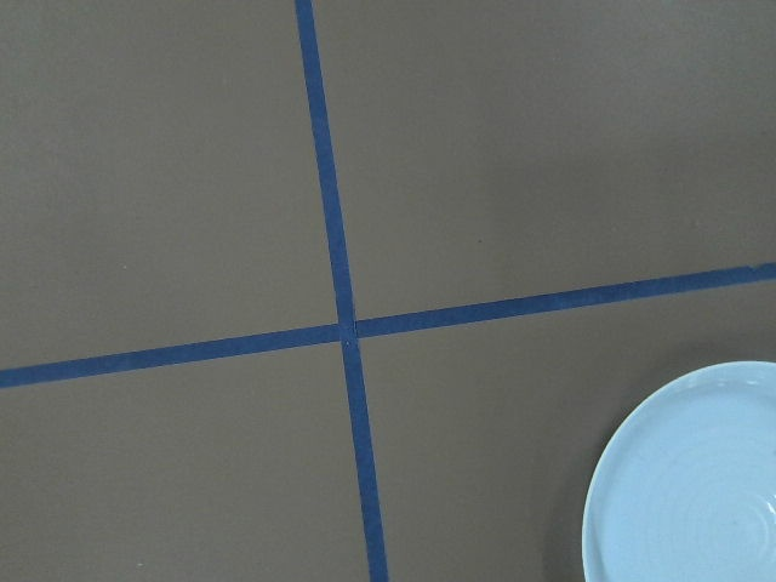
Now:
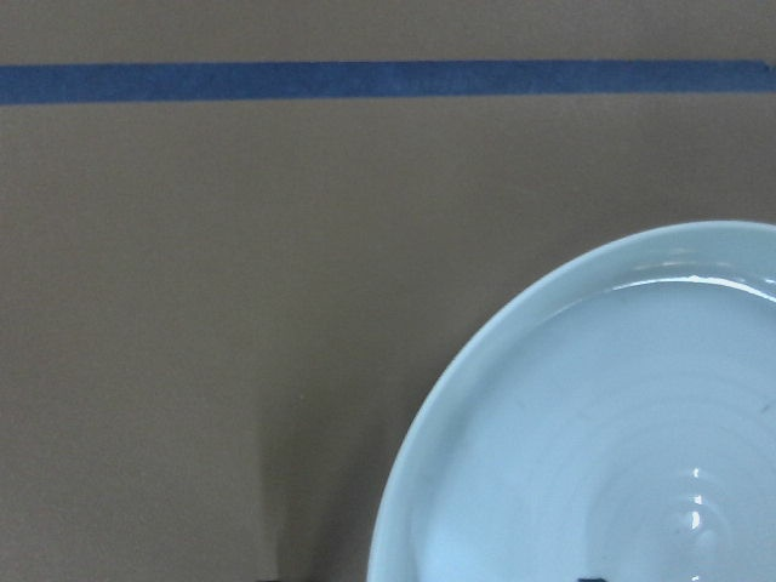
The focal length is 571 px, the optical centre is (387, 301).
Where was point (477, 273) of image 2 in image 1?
[600, 383]
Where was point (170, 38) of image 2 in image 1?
[443, 288]
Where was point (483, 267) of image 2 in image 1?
[603, 379]
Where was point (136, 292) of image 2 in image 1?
[440, 408]
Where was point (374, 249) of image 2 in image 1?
[548, 376]
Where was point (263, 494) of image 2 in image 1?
[509, 500]
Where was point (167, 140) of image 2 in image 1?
[447, 335]
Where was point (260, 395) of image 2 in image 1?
[502, 452]
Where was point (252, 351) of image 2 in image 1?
[496, 430]
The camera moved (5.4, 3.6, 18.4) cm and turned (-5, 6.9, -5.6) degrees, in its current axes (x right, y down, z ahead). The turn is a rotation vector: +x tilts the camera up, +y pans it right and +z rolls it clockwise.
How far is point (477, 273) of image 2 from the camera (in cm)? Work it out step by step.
Same point in image 1: (600, 383)
Lens distortion: small
Without the rotation = (600, 383) rotated by (5, -6.9, 5.6) degrees = (517, 347)
Shift in y = 347 - 273 = 74 px
Pixels from centre = 347 - 301 = 46 px
Depth = (focal length × move down - pixels from centre × move ahead) / shift = (571 × 3.6 - 46 × 18.4) / 74 = (2055.6 - 846.4) / 74 = 1209.2 / 74 = 16.3 cm
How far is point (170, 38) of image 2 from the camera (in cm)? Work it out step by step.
Same point in image 1: (443, 288)
Lens distortion: small
Without the rotation = (443, 288) rotated by (5, -6.9, 5.6) degrees = (378, 240)
Shift in x = 378 - 170 = 208 px
Pixels from centre = 378 - 387 = -9 px
Depth = (focal length × move right - pixels from centre × move ahead) / shift = (571 × 5.4 - (-9) × 18.4) / 208 = (3083.4 - (-165.6)) / 208 = 3249 / 208 = 15.6 cm
